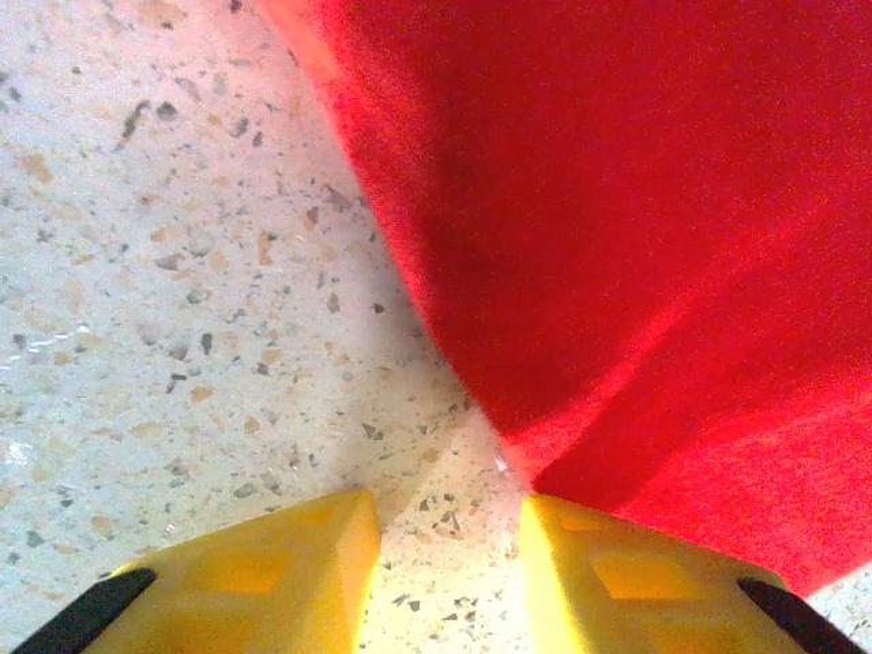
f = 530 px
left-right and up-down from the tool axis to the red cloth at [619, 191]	Right 2.9 centimetres / up 5.3 centimetres
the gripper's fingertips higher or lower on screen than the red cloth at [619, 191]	Lower
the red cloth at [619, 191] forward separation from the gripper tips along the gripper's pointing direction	2.3 centimetres
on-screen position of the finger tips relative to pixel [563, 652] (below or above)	Above
